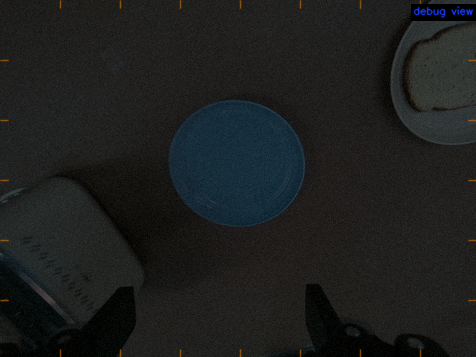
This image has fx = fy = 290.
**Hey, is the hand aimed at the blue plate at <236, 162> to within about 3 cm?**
No.

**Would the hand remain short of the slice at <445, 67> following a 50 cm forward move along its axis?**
No.

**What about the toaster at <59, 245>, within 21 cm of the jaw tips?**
No.

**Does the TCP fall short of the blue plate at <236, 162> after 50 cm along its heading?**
No.

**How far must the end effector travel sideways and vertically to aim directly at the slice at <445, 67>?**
26.5 cm to the right / 18.7 cm up.

